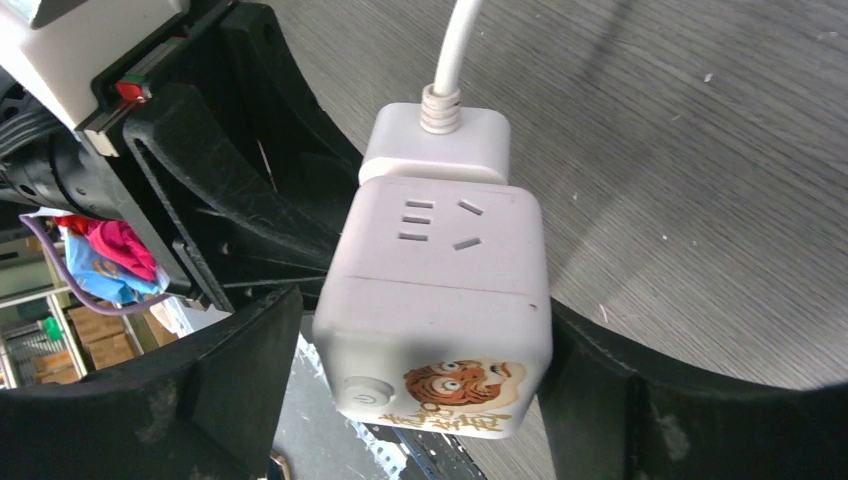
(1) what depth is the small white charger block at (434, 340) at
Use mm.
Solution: 99
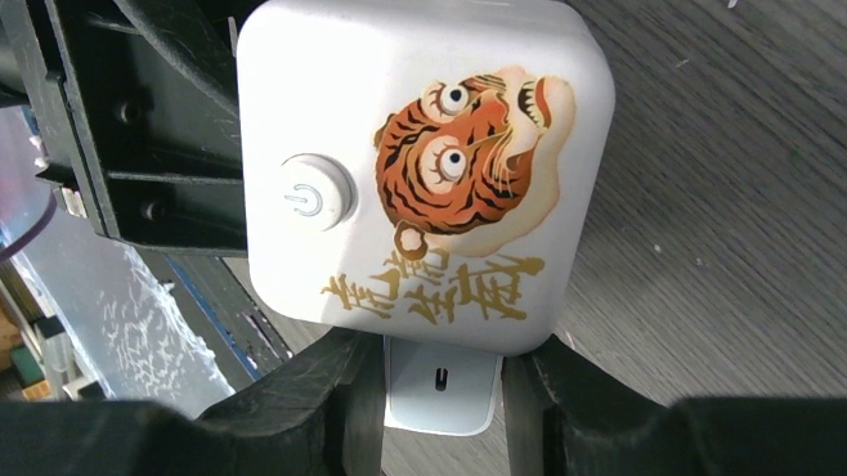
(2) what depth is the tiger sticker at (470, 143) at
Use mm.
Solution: 81
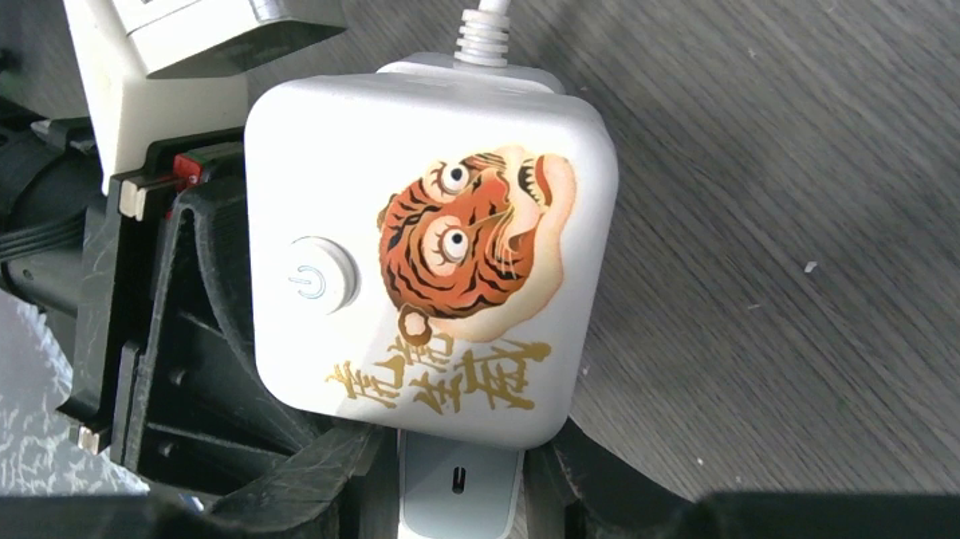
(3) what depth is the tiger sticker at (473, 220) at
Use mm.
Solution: 84
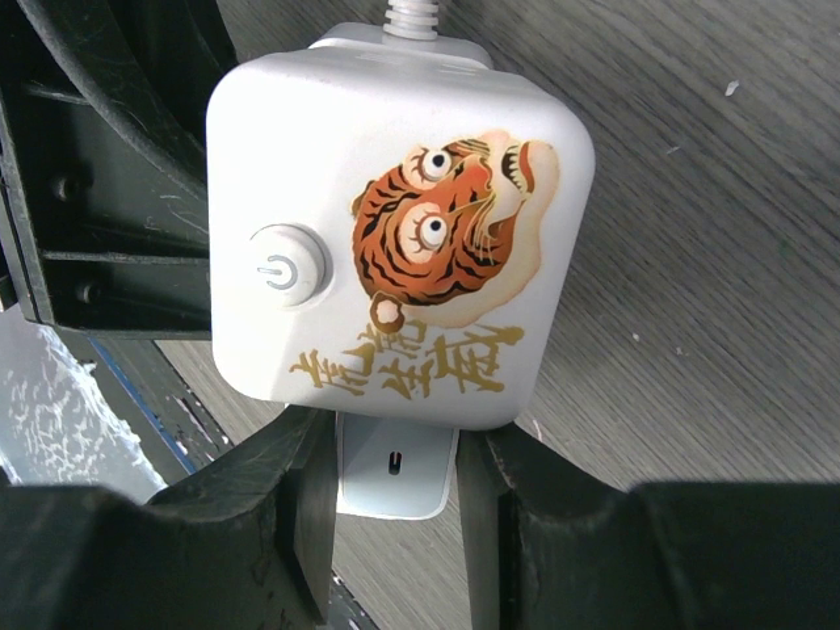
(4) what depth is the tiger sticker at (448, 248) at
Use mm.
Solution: 84
